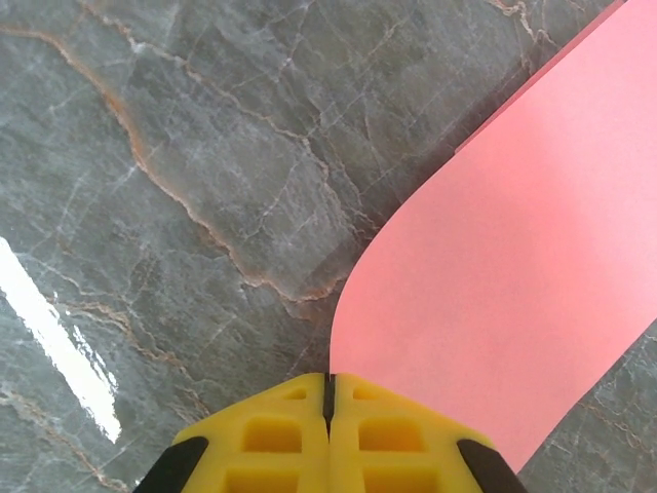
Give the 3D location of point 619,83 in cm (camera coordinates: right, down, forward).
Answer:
(9.7, -5.4, 13.5)

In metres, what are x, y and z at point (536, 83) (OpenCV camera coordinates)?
(0.066, -0.052, 0.129)

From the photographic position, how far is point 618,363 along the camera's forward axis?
150mm

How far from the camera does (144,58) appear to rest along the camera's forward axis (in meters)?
0.10

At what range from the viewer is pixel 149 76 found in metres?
0.10

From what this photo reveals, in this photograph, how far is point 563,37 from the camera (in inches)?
5.59

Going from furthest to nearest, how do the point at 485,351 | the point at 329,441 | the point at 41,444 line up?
the point at 485,351 → the point at 41,444 → the point at 329,441

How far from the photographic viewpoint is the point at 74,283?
0.10 meters

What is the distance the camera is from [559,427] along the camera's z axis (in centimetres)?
14.2

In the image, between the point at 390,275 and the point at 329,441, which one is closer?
the point at 329,441

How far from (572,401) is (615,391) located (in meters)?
0.03

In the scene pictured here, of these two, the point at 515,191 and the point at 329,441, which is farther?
the point at 515,191

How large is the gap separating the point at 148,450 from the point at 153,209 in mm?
64

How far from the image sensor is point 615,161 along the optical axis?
133 millimetres

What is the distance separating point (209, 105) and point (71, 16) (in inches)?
1.51

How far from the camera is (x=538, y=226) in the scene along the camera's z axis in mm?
125

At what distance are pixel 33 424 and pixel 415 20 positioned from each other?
0.15m
